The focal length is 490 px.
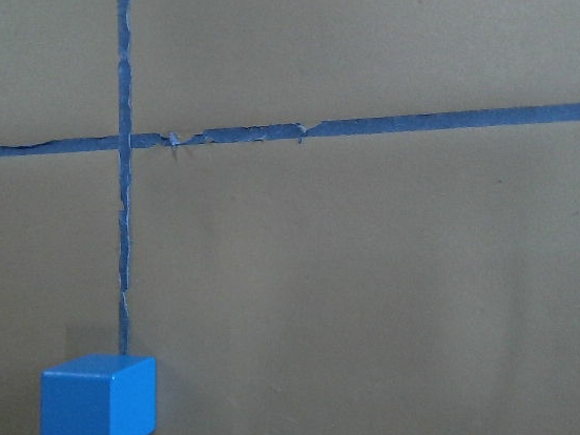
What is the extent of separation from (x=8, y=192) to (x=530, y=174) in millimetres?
356

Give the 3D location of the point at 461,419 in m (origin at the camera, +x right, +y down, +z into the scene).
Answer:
(0.101, 0.119, 0.282)

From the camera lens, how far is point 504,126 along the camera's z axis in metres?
0.28

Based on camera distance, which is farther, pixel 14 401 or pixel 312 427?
pixel 14 401

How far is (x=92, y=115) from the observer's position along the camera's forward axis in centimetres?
34.8

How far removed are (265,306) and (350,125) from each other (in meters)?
0.13

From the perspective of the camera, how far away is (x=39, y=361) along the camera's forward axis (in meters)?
0.35

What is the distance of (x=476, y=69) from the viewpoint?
0.29 m

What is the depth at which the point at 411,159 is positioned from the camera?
0.969 feet

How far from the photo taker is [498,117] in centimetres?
28.5

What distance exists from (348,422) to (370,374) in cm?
3.3

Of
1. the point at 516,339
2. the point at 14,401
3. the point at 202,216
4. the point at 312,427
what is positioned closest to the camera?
the point at 516,339

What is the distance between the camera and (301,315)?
12.08 inches

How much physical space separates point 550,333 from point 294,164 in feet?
0.59

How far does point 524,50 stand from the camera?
0.28 m

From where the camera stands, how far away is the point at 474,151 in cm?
28.7

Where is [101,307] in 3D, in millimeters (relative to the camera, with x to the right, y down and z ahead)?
(-131, 63, 340)

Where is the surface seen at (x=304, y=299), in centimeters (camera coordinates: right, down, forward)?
(0.9, 5.2, 30.7)

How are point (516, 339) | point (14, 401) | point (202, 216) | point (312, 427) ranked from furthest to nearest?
point (14, 401)
point (202, 216)
point (312, 427)
point (516, 339)

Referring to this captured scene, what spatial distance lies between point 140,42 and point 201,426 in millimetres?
264

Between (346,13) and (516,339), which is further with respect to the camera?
(346,13)

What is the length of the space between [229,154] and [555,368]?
0.770 feet
